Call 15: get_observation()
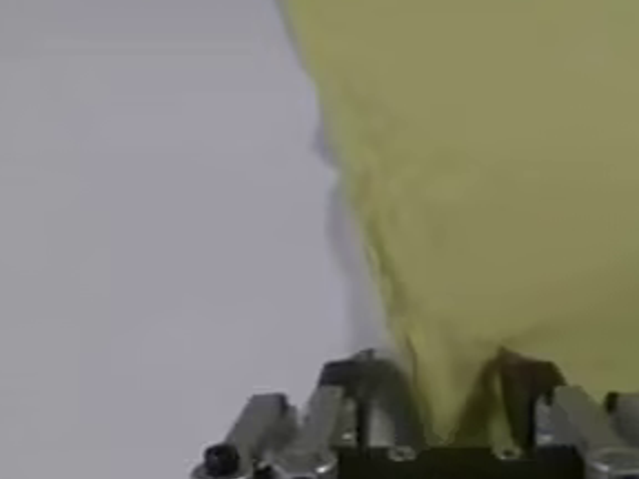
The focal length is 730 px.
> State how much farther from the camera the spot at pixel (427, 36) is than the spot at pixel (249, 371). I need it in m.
0.187
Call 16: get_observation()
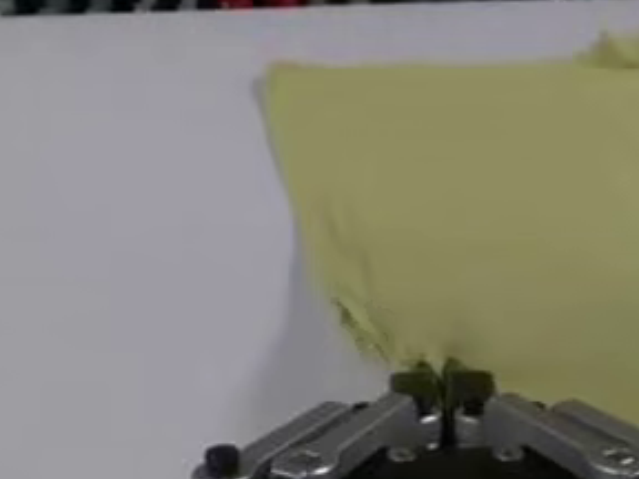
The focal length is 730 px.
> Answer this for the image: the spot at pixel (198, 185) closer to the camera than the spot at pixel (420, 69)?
yes
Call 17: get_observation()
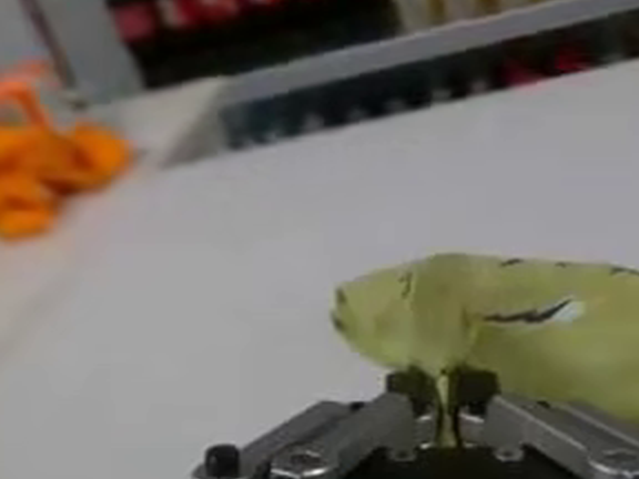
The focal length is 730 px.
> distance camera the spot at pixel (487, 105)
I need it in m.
0.566
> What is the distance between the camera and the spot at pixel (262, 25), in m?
1.118
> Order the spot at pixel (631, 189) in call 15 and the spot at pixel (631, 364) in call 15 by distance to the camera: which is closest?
spot at pixel (631, 364) in call 15
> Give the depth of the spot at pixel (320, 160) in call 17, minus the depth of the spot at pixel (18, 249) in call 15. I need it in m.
0.266
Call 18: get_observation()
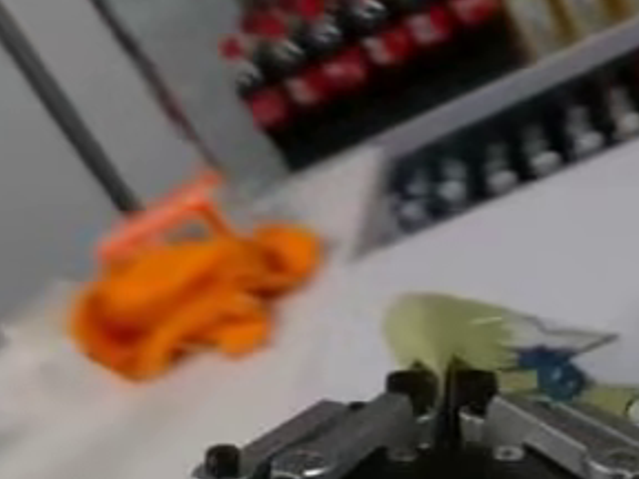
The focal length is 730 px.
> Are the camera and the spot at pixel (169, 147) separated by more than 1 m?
yes
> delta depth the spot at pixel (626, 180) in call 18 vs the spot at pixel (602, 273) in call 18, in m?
0.070
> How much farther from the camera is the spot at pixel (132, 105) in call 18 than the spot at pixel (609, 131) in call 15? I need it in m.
1.514
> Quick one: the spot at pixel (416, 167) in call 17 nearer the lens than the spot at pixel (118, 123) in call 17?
yes
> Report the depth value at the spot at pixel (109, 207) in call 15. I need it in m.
0.328
